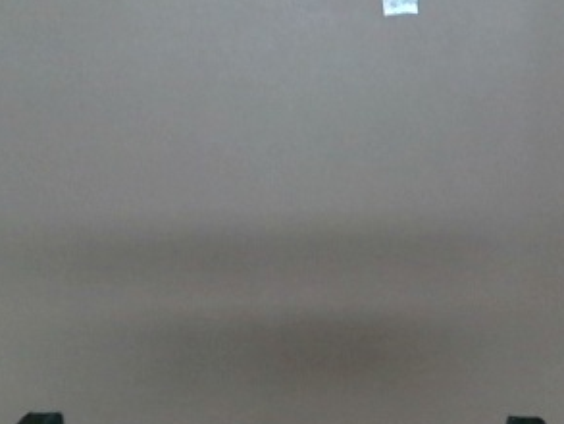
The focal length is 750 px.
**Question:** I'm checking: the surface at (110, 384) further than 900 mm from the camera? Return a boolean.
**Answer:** false

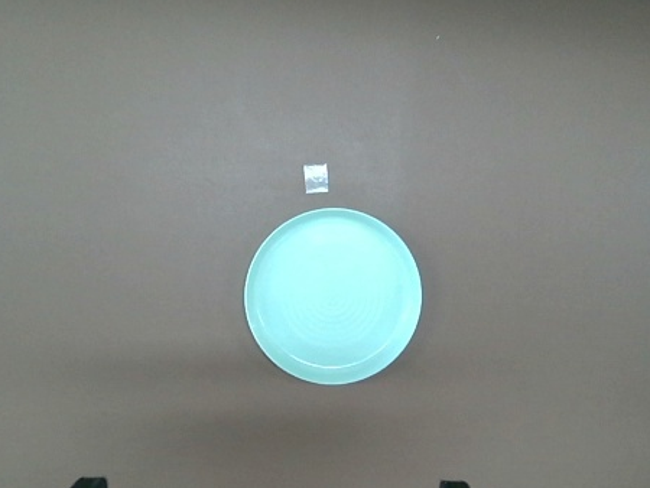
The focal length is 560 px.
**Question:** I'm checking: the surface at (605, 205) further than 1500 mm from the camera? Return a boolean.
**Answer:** false

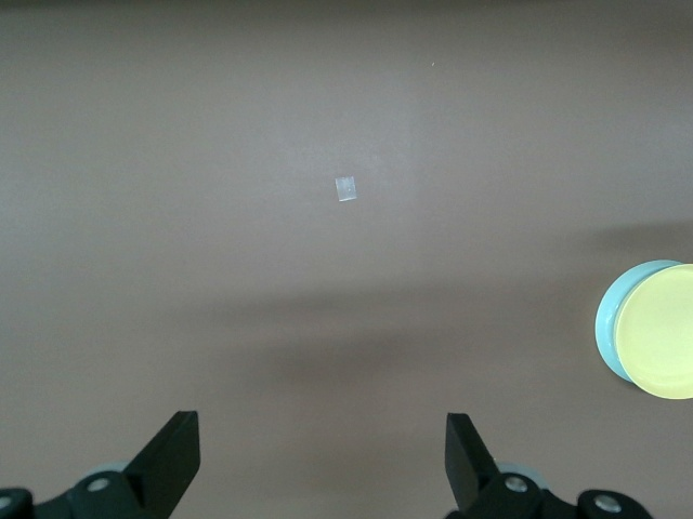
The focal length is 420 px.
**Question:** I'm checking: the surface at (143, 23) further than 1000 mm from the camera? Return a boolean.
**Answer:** false

